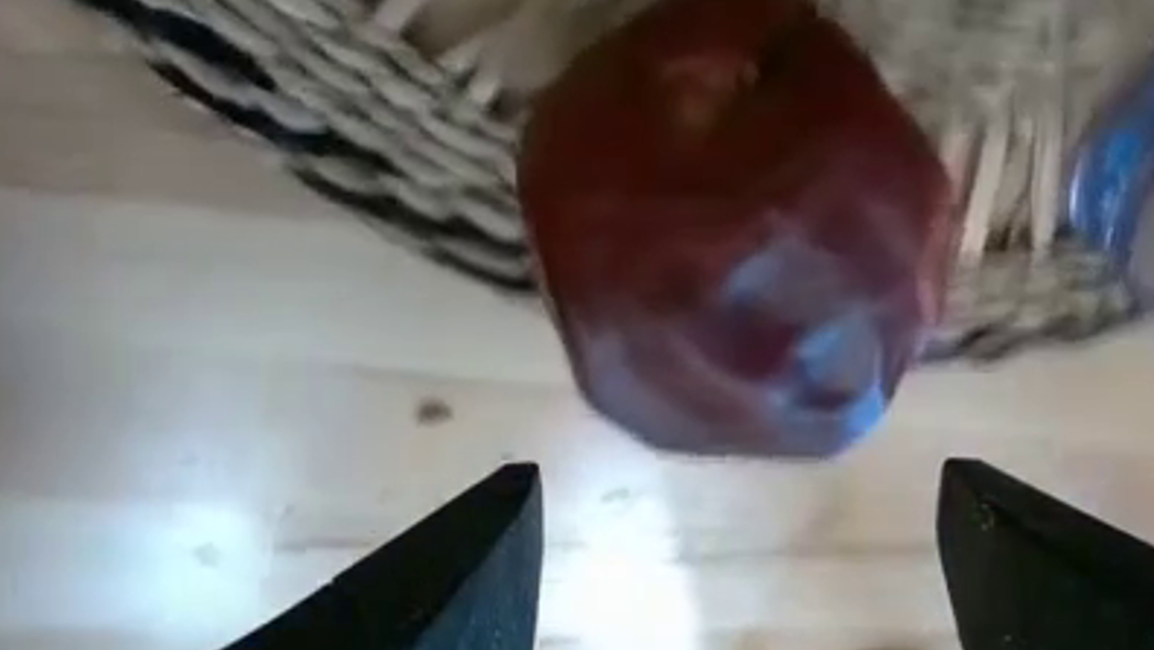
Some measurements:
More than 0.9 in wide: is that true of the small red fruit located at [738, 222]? Yep.
